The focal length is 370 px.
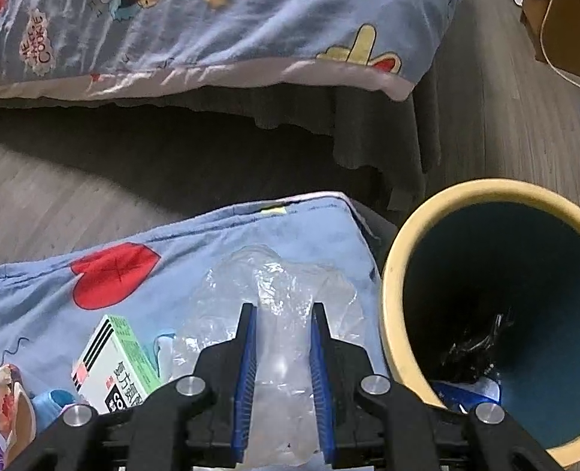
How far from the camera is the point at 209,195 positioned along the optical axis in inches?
27.24

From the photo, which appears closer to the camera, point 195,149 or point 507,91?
point 195,149

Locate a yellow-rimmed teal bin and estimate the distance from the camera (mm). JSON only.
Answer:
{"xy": [516, 328], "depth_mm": 393}

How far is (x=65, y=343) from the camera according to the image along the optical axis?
27.8 centimetres

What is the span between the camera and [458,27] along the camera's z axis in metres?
1.144

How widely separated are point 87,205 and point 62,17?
1.340 ft

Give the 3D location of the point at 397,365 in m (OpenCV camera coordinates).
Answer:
(0.071, 0.085, 0.224)

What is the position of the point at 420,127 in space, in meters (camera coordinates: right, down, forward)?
(0.188, -0.153, 0.488)

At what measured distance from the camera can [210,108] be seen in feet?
1.963

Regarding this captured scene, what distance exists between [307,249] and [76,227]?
58.1cm

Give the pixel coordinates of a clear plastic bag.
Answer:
[270, 298]

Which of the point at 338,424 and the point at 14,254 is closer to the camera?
the point at 338,424

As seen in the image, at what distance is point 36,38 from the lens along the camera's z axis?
58.3 centimetres

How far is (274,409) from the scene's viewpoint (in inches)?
4.22

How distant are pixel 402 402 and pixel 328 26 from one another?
0.327 meters

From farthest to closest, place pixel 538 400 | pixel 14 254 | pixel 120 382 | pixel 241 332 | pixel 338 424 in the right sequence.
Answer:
pixel 14 254 > pixel 538 400 > pixel 120 382 > pixel 241 332 > pixel 338 424

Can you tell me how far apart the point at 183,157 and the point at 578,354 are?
775 mm

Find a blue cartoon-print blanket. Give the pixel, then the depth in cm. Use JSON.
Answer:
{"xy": [180, 250], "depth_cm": 32.0}

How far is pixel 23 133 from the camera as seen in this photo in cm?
93.2

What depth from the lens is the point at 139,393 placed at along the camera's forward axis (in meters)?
0.199
